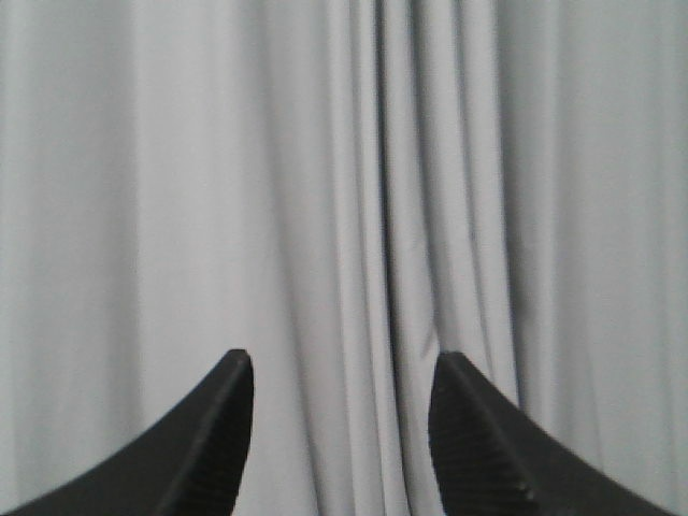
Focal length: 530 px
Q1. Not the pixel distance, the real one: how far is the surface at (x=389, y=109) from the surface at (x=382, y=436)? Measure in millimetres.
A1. 356 millimetres

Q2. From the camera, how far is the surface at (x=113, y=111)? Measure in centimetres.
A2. 57.3 centimetres

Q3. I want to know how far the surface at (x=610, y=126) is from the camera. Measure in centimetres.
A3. 66.1 centimetres

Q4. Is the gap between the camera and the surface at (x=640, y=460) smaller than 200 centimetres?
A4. Yes

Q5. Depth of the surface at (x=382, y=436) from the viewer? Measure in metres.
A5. 0.576 metres

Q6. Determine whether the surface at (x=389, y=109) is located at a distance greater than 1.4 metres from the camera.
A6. No

